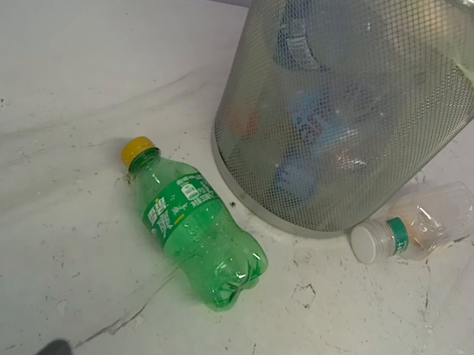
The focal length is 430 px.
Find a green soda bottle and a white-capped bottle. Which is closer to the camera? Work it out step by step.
Green soda bottle: pixel (215, 252), depth ≈ 33.8 cm
White-capped bottle: pixel (435, 218), depth ≈ 46.7 cm
Comparison: 33.8 < 46.7
Closer: green soda bottle
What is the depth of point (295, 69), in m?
0.343
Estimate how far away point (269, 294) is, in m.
0.391
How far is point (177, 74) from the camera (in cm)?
52.6
